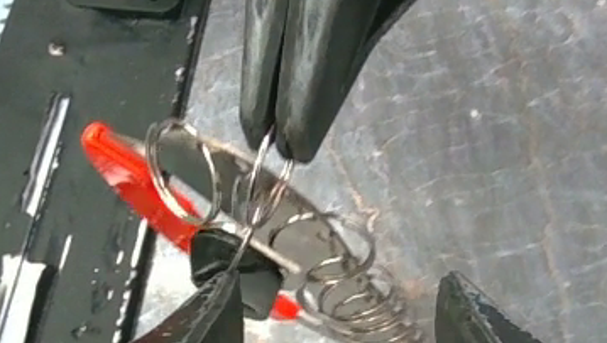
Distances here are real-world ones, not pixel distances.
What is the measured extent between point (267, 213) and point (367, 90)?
0.28 meters

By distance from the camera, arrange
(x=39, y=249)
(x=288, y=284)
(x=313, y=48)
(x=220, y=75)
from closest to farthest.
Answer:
(x=313, y=48), (x=288, y=284), (x=39, y=249), (x=220, y=75)

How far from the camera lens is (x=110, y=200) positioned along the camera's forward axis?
0.40 m

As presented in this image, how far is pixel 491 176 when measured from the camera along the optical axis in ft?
1.25

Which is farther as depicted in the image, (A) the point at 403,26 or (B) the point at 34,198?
(A) the point at 403,26

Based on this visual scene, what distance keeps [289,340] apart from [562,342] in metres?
0.13

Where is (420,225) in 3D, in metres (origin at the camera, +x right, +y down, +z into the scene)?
(0.061, 0.028, 0.375)

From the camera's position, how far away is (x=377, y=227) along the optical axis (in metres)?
0.38

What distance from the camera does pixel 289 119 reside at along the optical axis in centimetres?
12.0

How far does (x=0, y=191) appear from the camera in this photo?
1.323 feet

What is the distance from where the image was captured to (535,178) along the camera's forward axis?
14.94 inches

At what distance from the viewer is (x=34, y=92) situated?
428 millimetres

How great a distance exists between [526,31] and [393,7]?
0.990ft

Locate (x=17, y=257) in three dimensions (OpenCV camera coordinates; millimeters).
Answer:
(-148, 45, 386)

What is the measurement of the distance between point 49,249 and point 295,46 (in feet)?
1.01

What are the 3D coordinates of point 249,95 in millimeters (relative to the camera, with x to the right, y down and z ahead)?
(-9, -12, 122)

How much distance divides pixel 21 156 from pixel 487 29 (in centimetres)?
27.2

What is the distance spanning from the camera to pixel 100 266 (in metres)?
0.38

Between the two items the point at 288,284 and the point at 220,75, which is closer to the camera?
the point at 288,284

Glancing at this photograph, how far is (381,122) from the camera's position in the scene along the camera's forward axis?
1.321 ft

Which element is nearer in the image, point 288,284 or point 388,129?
point 288,284

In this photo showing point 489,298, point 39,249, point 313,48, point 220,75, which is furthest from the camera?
point 220,75

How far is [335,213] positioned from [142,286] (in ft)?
0.35
